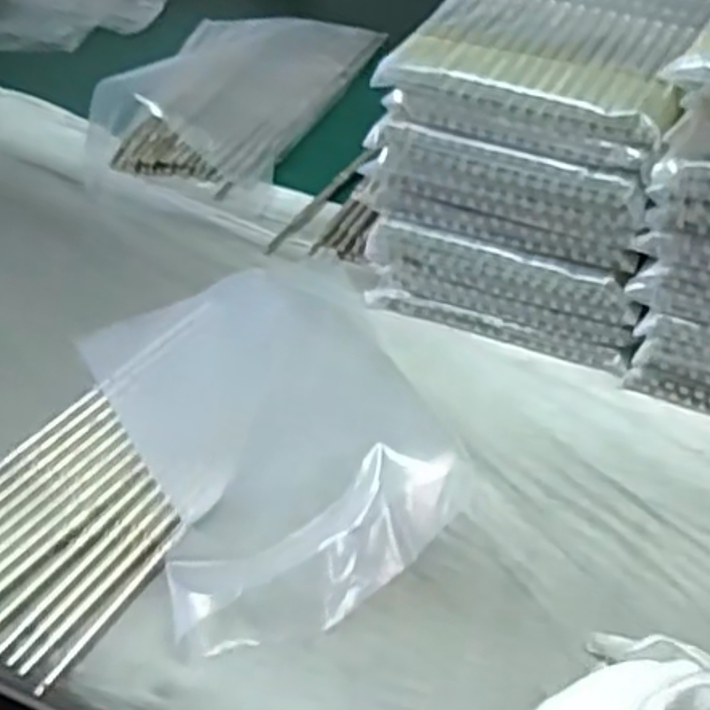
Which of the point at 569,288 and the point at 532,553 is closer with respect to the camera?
the point at 532,553

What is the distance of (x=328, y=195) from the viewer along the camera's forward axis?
785 millimetres

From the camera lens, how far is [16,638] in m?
0.495

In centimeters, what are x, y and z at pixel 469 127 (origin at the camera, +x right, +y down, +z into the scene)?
(6.9, -13.2, 57.1)

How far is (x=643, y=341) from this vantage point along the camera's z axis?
0.585 meters

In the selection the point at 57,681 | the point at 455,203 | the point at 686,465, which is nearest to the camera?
the point at 57,681

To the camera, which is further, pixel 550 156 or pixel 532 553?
pixel 550 156

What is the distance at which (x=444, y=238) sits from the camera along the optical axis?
0.627m

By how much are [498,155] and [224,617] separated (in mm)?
307

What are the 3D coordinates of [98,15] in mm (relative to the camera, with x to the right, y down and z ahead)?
(-258, -345, 1048)

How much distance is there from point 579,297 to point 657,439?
10.3cm

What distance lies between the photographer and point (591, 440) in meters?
0.573

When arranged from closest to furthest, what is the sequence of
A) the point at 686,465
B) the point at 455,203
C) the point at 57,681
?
the point at 57,681
the point at 686,465
the point at 455,203

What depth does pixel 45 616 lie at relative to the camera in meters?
0.503

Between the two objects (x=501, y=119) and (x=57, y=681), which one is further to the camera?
(x=501, y=119)

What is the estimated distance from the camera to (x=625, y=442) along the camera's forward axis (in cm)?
57.0

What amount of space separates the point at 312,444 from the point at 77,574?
5.83 inches

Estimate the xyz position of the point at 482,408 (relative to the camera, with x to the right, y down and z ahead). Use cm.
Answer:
(8.2, 3.5, 59.7)

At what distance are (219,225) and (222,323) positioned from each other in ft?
0.438

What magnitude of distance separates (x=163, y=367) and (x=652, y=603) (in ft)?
1.102

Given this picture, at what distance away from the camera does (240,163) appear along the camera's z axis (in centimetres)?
79.9

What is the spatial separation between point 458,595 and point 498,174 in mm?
253

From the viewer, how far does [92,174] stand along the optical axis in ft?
2.696
